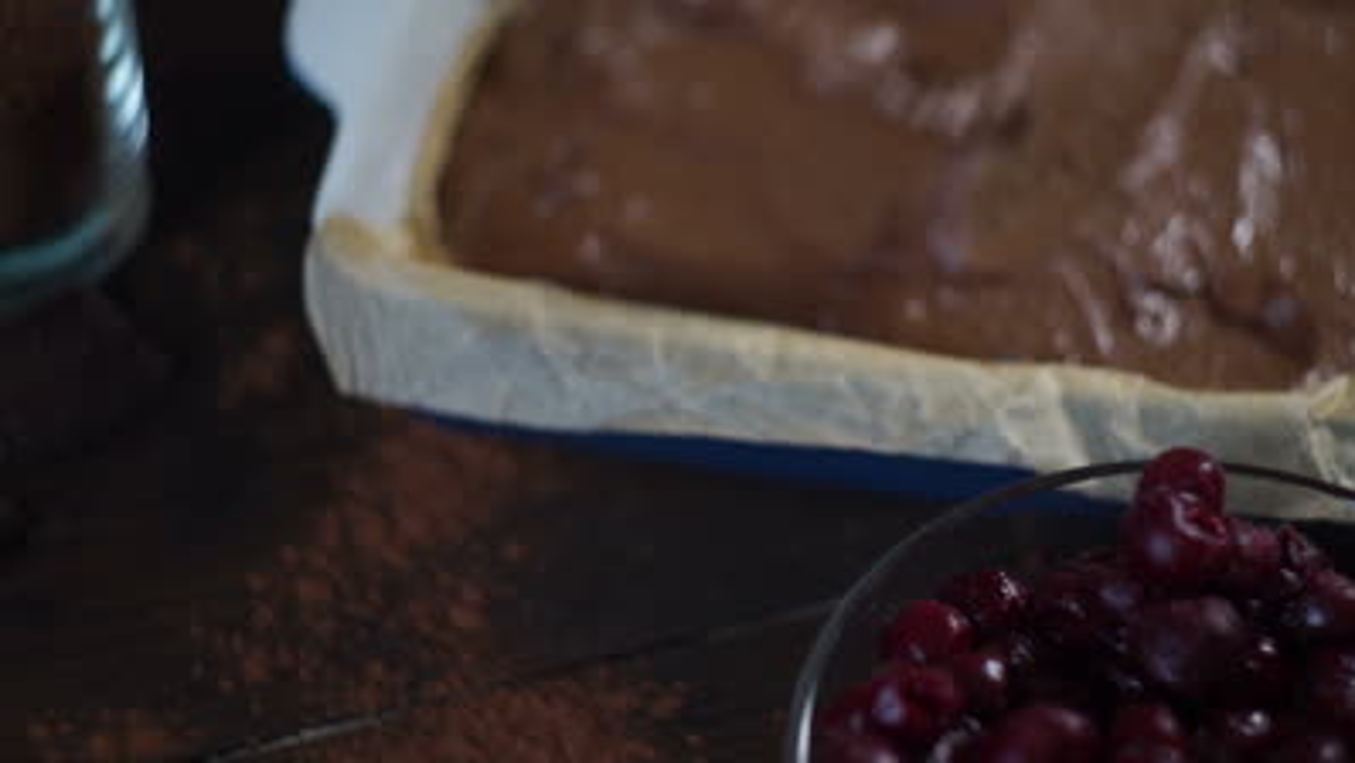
The fresh cherry at (1189, 645) is at a depth of 18 inches.
